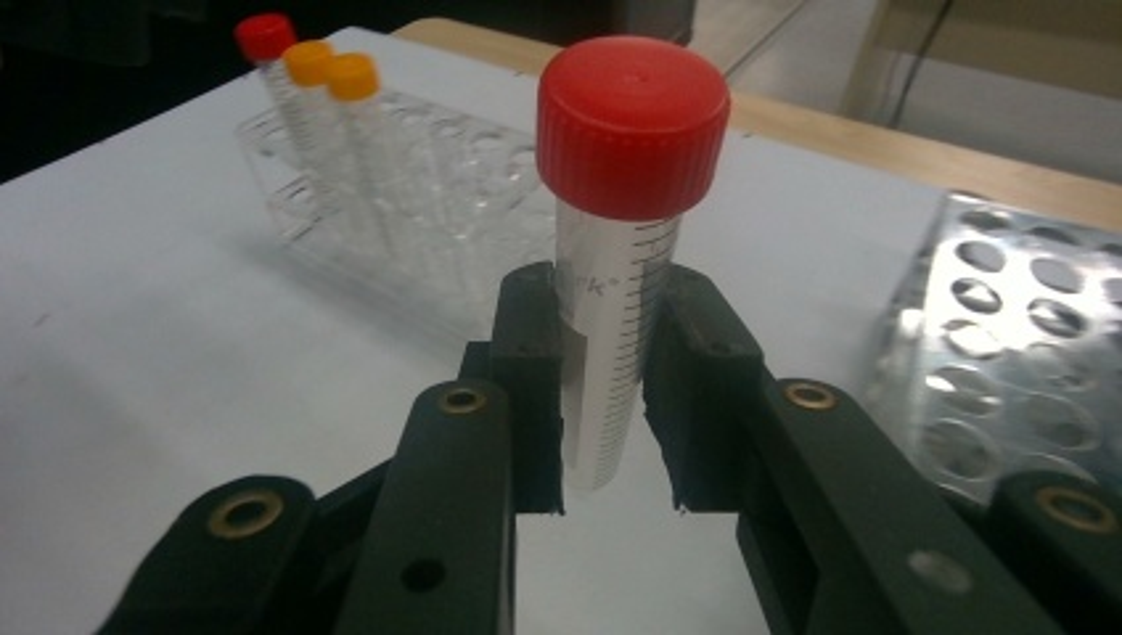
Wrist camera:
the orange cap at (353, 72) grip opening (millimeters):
19
